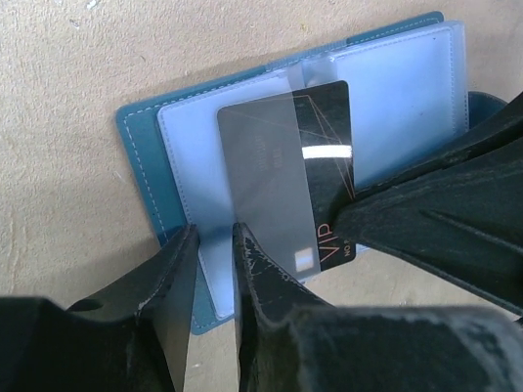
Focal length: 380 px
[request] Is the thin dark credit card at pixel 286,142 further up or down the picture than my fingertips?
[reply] up
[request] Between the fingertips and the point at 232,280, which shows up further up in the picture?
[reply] the fingertips
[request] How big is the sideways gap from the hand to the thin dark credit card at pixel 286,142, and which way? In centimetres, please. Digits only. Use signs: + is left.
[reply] -2.9
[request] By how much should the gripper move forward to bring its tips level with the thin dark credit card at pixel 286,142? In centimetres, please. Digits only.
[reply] 2.6
